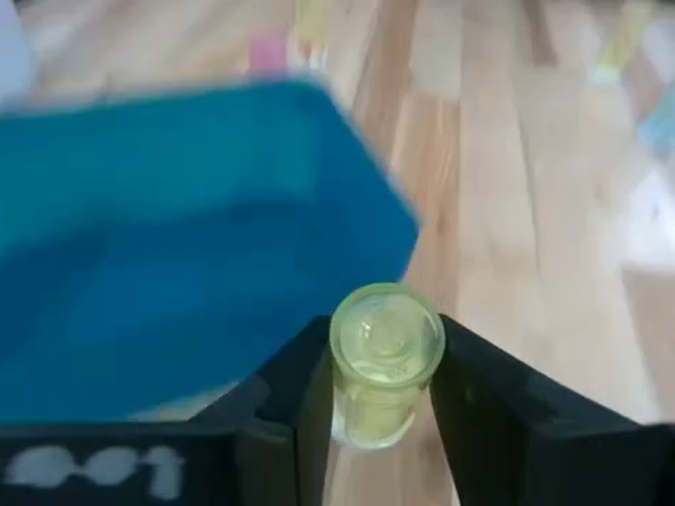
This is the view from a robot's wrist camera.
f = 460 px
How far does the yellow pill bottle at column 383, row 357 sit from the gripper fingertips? Around 0.8 in, I'd say.
